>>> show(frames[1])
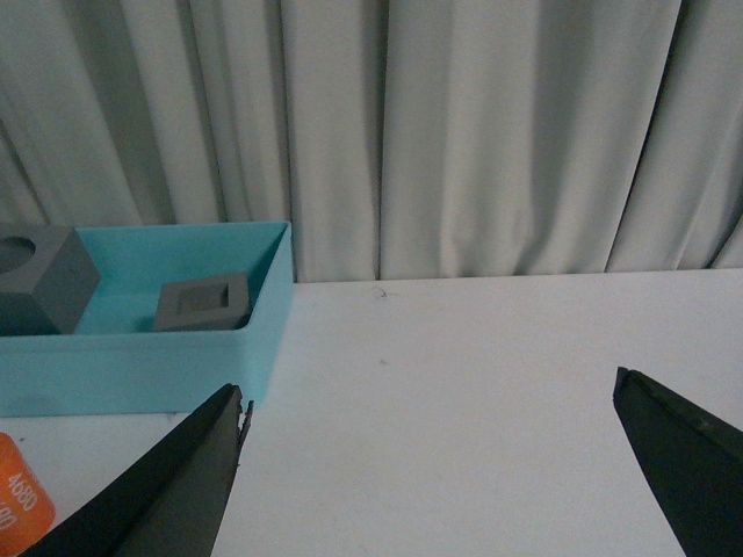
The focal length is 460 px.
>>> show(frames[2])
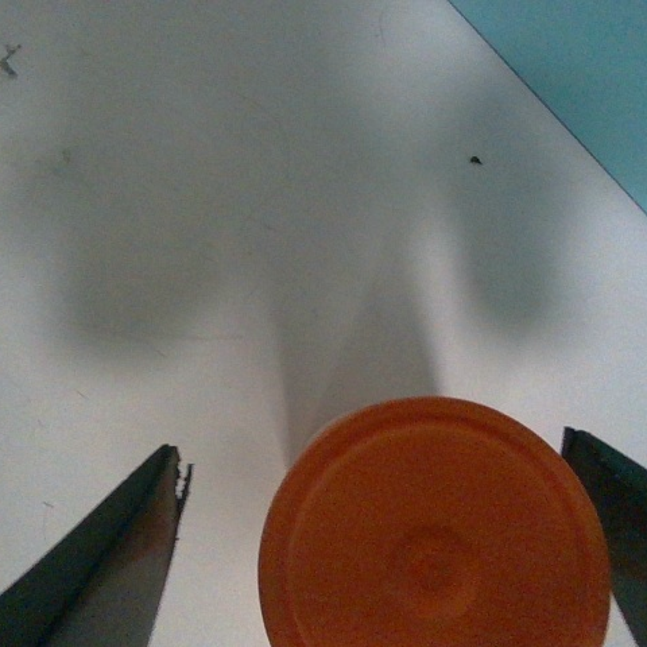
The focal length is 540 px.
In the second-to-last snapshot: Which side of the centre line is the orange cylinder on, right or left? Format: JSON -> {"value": "left"}
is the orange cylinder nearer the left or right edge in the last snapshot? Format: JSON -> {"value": "right"}
